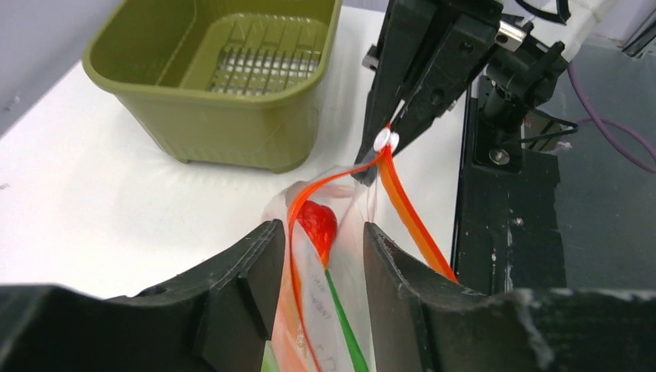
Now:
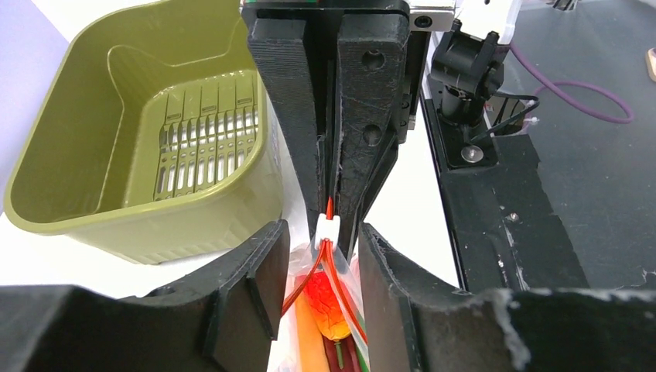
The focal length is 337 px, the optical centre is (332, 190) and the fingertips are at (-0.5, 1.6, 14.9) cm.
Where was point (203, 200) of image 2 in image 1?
[255, 104]
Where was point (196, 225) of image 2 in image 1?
[238, 129]
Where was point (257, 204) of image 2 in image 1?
[295, 133]
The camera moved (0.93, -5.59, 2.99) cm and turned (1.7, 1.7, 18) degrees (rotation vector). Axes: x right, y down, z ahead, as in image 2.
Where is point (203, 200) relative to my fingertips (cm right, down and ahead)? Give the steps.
Match in image 1: (255, 104)
Lens distortion: small
With the camera's turn undone = (255, 104) rotated by (-1.7, -1.7, -18) degrees = (224, 143)
Shift in y = 143 - 200 = -57 px
Pixels from centre = 143 - 190 = -47 px
Depth = (focal length * move down - pixels from centre * move ahead) / shift = (337 * (-5.59) - (-47) * 2.99) / (-57) = (-1883.83 - (-140.53)) / (-57) = -1743.3 / (-57) = 30.6 cm
Right of the camera = (x - centre x) * depth / focal length = (203 - 332) * 30.6 / 337 = -11.7 cm
Down from the camera = (y - centre y) * depth / focal length = (200 - 190) * 30.6 / 337 = 0.9 cm
Offset = (right, down, depth) - fingertips = (-11.7, 0.9, 30.6) - (-0.5, 1.6, 14.9) = (-11.2, -0.7, 15.7) cm
Between the fingers? no
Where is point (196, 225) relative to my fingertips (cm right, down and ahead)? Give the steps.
Match in image 1: (238, 129)
Lens distortion: small
With the camera's turn undone = (238, 129) rotated by (-1.7, -1.7, -18) degrees = (215, 172)
Shift in y = 172 - 225 = -53 px
Pixels from centre = 172 - 190 = -18 px
Depth = (focal length * move down - pixels from centre * move ahead) / shift = (337 * (-5.59) - (-18) * 2.99) / (-53) = (-1883.83 - (-53.82)) / (-53) = -1830.01 / (-53) = 34.5 cm
Right of the camera ≈ -14.1 cm
Down from the camera ≈ 3.6 cm
Offset = (right, down, depth) - fingertips = (-14.1, 3.6, 34.5) - (-0.5, 1.6, 14.9) = (-13.6, 2.0, 19.6) cm
Between the fingers? no
